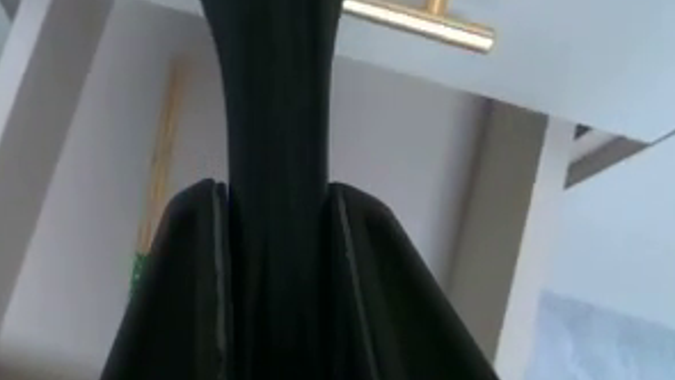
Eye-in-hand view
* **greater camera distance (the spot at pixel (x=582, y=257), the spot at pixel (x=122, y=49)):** the spot at pixel (x=582, y=257)
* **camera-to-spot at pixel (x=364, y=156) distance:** 61.8 centimeters
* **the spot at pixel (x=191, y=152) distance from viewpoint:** 60.7 centimeters
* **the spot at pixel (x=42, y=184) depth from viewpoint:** 55.4 centimeters
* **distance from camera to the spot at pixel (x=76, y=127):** 58.9 centimeters
